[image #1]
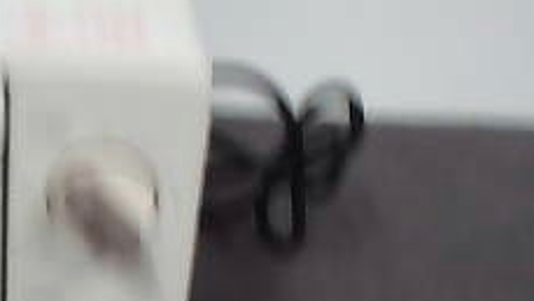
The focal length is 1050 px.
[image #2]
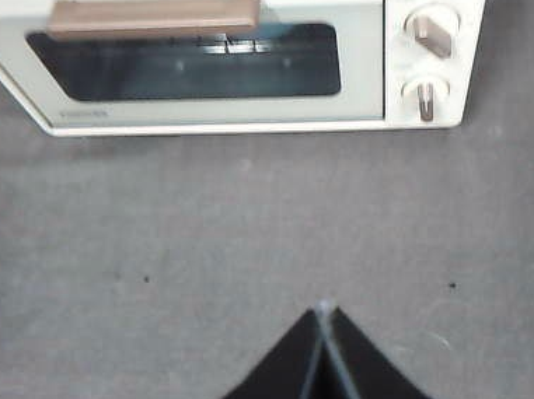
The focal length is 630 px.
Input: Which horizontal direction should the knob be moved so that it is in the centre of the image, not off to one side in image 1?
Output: Right.
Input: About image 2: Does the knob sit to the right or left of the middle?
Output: Right.
